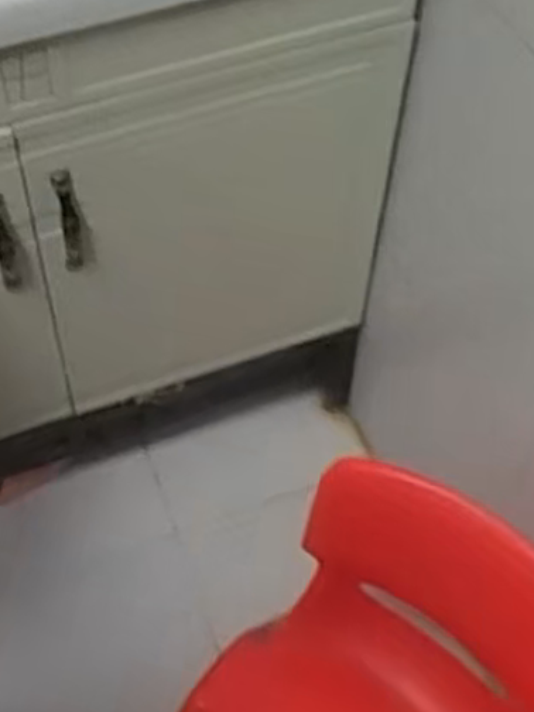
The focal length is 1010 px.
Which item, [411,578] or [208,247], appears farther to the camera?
[208,247]

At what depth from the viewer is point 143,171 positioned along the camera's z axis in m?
1.015

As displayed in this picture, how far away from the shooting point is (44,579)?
1528 mm

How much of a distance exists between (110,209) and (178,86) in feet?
0.545

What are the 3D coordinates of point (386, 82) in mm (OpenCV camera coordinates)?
(121, -279, 1022)

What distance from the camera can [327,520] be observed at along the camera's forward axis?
3.261ft

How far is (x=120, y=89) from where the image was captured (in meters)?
0.896

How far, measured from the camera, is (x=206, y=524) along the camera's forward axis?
1534mm

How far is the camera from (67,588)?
5.014 ft

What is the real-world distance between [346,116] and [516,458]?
2.038ft

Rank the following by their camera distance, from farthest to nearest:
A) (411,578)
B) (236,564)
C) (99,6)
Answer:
(236,564)
(411,578)
(99,6)

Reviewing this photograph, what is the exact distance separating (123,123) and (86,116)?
0.043 meters

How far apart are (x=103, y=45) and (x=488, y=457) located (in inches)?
34.92

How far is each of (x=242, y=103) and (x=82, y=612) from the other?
0.854m

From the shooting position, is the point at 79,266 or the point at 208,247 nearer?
the point at 79,266

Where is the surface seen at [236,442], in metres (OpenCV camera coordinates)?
(-0.048, 0.129, 1.552)

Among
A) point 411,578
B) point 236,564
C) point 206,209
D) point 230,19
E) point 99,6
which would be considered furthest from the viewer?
point 236,564

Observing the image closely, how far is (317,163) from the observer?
3.653ft

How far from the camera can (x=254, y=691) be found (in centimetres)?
107.1

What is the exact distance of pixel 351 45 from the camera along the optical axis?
0.963 m

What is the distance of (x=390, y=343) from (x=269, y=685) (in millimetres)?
586

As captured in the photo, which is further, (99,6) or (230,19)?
(230,19)

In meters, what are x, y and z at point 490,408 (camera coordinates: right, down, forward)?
(0.310, 0.070, 1.461)
